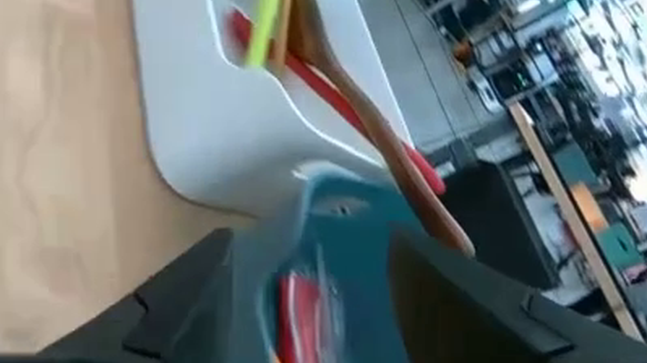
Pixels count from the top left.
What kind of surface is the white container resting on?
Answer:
It is resting on a light-coloured wooden surface.
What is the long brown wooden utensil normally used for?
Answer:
It is normally used for stirring or serving food while cooking.
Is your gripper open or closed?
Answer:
It's open.
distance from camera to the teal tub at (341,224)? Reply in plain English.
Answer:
The estimated depth of the teal tub at (341,224) from the camera is 27.7 centimetres.
